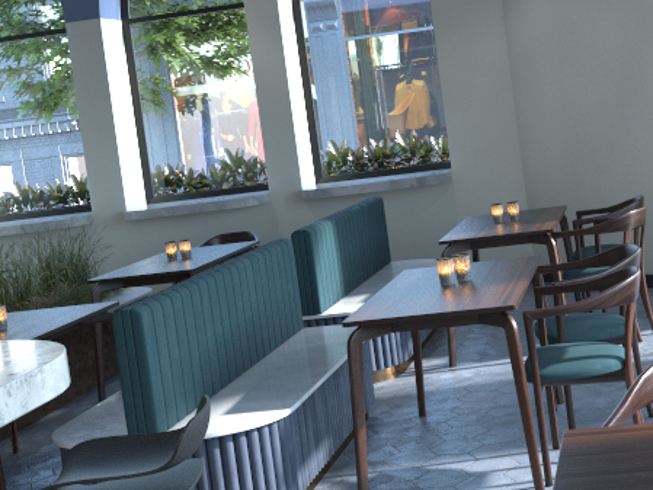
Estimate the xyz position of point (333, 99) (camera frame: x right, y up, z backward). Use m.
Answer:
(0.06, 1.29, -11.40)

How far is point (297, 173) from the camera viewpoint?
435 inches

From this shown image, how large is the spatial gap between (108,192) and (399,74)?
2741mm

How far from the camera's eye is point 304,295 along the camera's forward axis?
7509 mm

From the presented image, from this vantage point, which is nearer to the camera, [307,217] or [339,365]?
[339,365]

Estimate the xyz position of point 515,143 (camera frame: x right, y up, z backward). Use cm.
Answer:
(157, 84, -1059)

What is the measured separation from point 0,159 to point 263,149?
2.70 metres

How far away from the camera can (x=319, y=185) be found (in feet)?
36.9

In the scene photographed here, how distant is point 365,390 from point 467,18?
15.9ft

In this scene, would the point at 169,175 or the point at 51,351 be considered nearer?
the point at 51,351

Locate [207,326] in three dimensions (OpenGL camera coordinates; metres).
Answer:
(-0.51, -0.34, -5.62)

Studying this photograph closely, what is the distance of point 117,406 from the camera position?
5.71 metres

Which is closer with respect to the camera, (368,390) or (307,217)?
(368,390)

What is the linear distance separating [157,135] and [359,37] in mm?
2070

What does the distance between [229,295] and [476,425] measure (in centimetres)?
138

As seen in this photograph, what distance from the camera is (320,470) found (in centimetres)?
559

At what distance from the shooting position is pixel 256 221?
1119 centimetres

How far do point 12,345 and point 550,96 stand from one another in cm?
742

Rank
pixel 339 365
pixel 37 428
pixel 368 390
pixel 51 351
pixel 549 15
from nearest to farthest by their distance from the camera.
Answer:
pixel 51 351
pixel 339 365
pixel 368 390
pixel 37 428
pixel 549 15

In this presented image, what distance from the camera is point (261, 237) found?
36.7 feet

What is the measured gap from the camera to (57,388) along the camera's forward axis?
3.01 metres

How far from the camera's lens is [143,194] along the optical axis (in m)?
11.8

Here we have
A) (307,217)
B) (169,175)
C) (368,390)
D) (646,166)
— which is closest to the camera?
(368,390)
